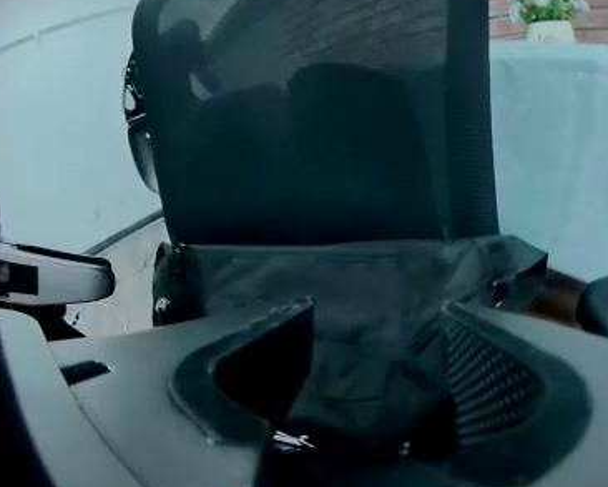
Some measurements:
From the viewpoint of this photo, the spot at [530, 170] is 14.4 inches away.
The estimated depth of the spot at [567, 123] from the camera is 10.2 inches.
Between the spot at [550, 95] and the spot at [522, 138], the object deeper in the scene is the spot at [522, 138].
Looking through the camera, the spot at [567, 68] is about 8.1 inches away.
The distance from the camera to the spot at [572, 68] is 7.8 inches.
